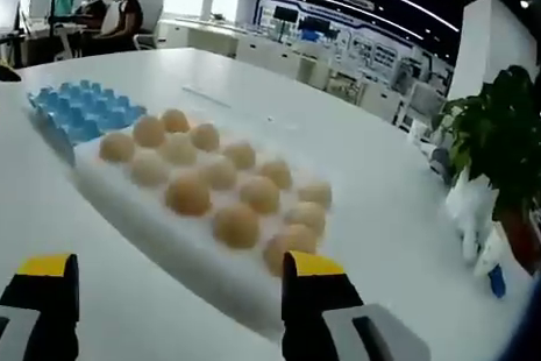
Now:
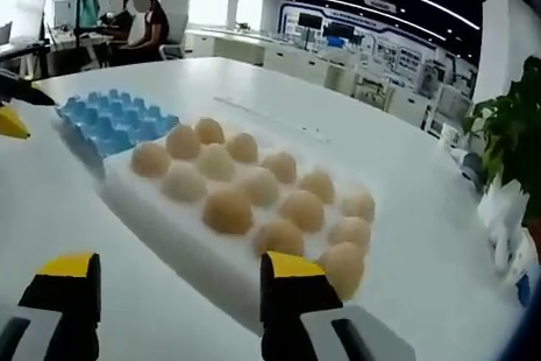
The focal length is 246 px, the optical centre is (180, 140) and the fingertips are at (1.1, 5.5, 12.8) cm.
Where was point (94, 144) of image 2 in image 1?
[65, 133]
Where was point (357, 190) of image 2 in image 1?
[315, 177]
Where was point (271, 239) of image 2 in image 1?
[230, 221]
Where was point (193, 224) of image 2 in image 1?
[155, 206]
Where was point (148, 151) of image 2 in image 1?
[115, 140]
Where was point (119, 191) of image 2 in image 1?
[87, 177]
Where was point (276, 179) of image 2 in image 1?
[234, 166]
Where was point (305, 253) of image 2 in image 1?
[260, 235]
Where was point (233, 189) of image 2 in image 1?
[193, 174]
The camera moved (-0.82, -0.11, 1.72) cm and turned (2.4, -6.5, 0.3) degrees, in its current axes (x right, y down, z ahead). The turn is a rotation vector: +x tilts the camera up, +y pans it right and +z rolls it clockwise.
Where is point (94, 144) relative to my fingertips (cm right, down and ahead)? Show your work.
Same point in image 1: (65, 133)
Lens distortion: small
With the camera's turn undone = (65, 133) rotated by (-2.4, 6.5, -0.3) degrees = (97, 144)
Shift in x = 97 - 94 = 3 px, too small to triangulate
Depth by eye ~ 29.6 cm
Right of the camera ~ -10.7 cm
Down from the camera ~ 0.5 cm
From the fingertips = (right, down, depth) - fingertips = (-10.7, 0.5, 29.6) - (1.1, 5.5, 12.8) = (-11.8, -5.0, 16.8) cm
Would closing now pinch that exact spot? no
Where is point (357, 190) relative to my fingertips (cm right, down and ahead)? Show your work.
Same point in image 1: (315, 177)
Lens distortion: too large to triangulate
Depth by eye ~ 23.2 cm
Right of the camera ~ 21.0 cm
Down from the camera ~ 5.9 cm
From the fingertips = (right, down, depth) - fingertips = (21.0, 5.9, 23.2) - (1.1, 5.5, 12.8) = (19.9, 0.4, 10.4) cm
Would closing now pinch that exact spot? no
